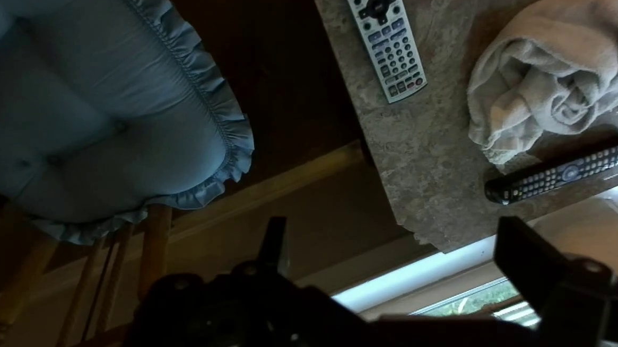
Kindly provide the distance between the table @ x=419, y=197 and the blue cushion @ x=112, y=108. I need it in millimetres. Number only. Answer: 446
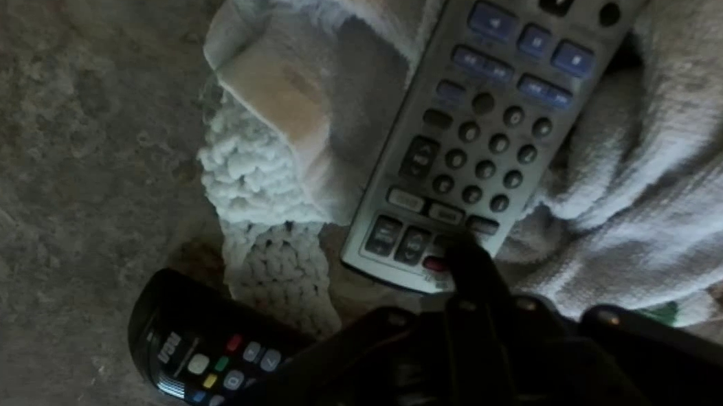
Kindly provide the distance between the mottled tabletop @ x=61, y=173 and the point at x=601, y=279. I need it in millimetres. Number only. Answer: 209
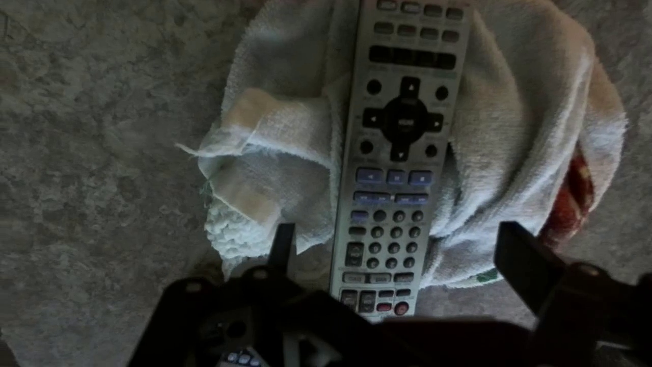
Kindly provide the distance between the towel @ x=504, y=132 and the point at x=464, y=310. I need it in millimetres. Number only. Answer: 187
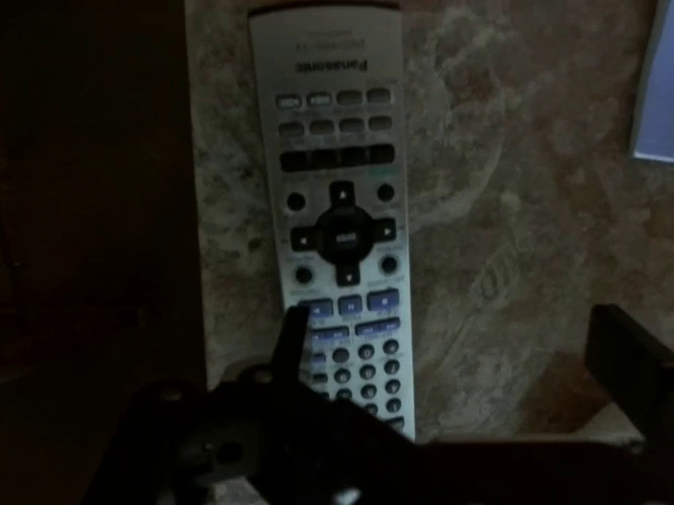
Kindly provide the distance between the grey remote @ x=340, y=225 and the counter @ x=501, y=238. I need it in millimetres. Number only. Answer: 79
